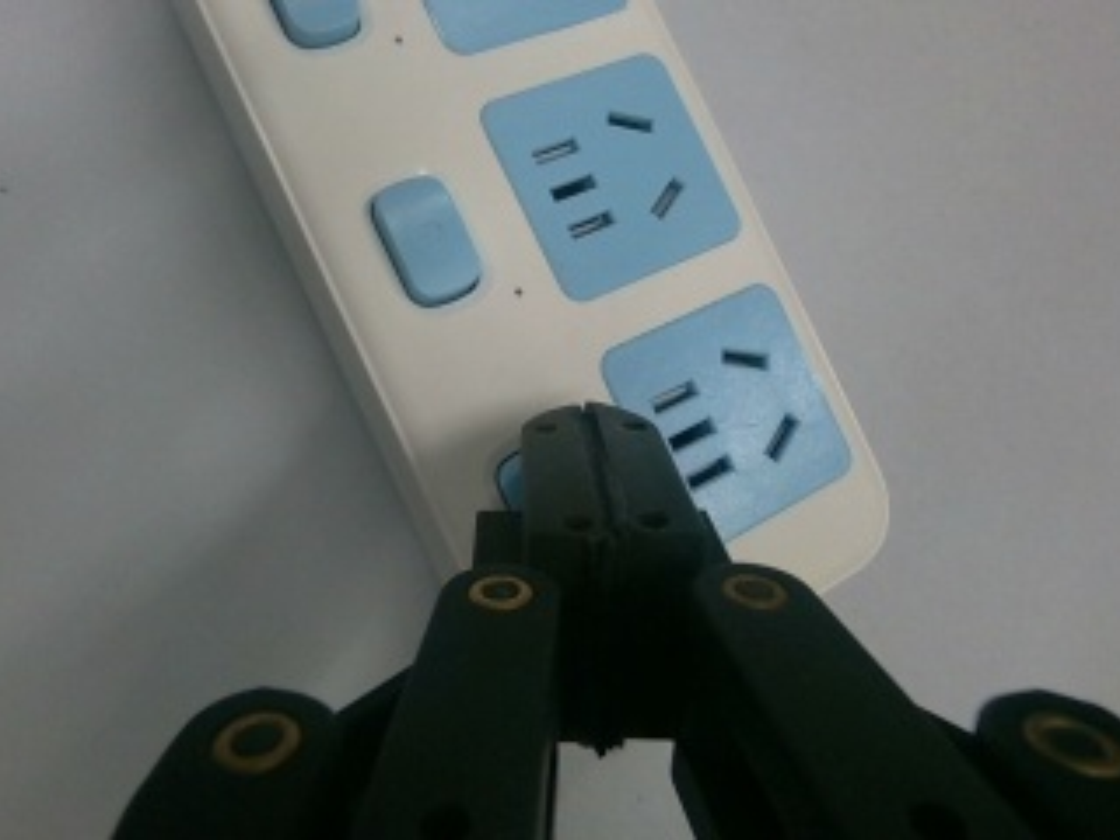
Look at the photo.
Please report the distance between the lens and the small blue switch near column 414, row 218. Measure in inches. 4.4
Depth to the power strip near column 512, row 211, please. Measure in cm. 11.7
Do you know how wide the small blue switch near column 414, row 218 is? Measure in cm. 1.2
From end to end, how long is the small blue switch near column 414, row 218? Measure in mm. 19
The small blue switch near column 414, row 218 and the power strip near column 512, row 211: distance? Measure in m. 0.015
